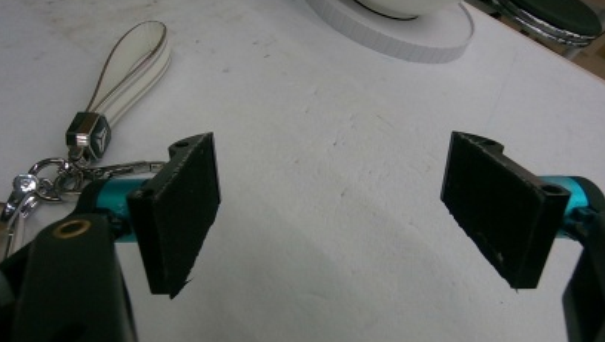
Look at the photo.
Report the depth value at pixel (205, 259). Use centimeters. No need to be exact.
About 13 cm.

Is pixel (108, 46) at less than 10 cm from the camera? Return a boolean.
false

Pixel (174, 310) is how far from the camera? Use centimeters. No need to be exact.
Its depth is about 11 cm.

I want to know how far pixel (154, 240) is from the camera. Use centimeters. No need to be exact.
7 cm or so.

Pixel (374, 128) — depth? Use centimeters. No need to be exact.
It's about 20 cm away.

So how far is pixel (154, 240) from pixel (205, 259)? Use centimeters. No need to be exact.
About 6 cm apart.

